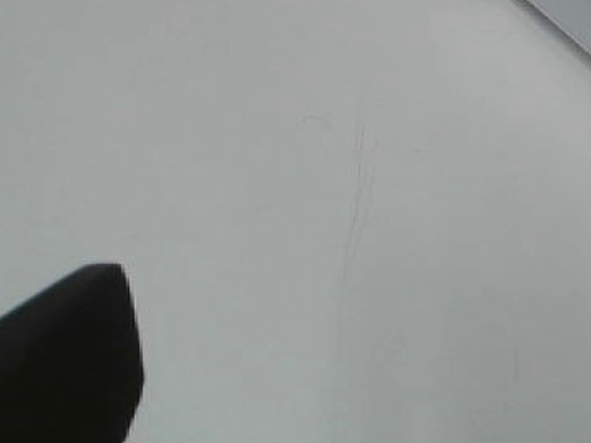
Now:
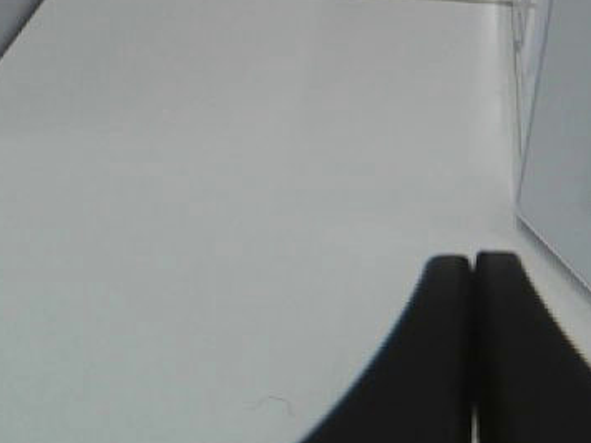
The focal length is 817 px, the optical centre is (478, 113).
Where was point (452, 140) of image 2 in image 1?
out of view
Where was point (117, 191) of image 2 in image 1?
out of view
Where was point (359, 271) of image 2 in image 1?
[375, 30]
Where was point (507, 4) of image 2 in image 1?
out of view
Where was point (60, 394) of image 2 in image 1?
[148, 120]
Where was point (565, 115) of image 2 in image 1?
out of view
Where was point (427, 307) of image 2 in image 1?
on the gripper
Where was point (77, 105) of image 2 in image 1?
out of view
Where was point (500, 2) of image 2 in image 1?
out of view
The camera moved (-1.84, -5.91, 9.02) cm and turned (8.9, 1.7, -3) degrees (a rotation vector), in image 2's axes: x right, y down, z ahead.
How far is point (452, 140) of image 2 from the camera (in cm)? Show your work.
Same point in image 1: out of view, so can't triangulate
Estimated depth ≈ 52.1 cm
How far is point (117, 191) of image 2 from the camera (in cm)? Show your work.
Same point in image 1: out of view, so can't triangulate
Estimated depth ≈ 46.5 cm
